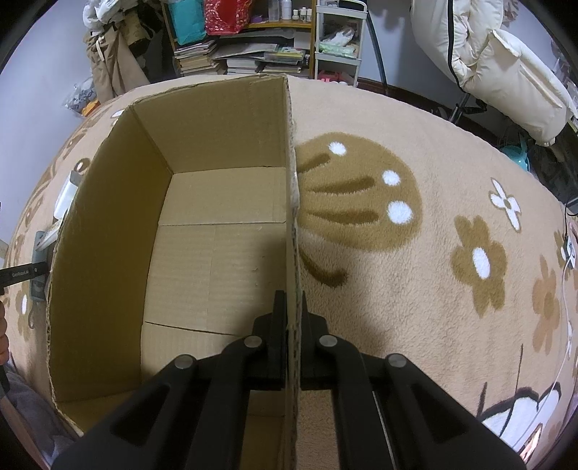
Input: i need the depth for the empty cardboard box located at (216, 202)
Give it in centimetres.
Output: 21.4 cm
Input: what depth is the surface at (334, 232) at
Give it in centimetres.
Output: 20.0 cm
Input: I'd like to know which is nearer the camera: the surface at (182, 111) or the surface at (184, 259).
Output: the surface at (182, 111)
Input: Please determine how far apart the surface at (182, 111) and the empty cardboard box located at (216, 202) are. Give it in centimetres.
Output: 9.7 cm
Input: At what distance from the camera does the surface at (269, 309) appear in centimetres?
Output: 17.4 cm
Input: How far does the surface at (420, 377) lie from the point of view of this shot in centimetres?
Output: 5.5 cm
Input: Not the pixel distance, the real one: how far is the surface at (420, 377) from the surface at (269, 309) in centimetres?
Output: 13.3 cm
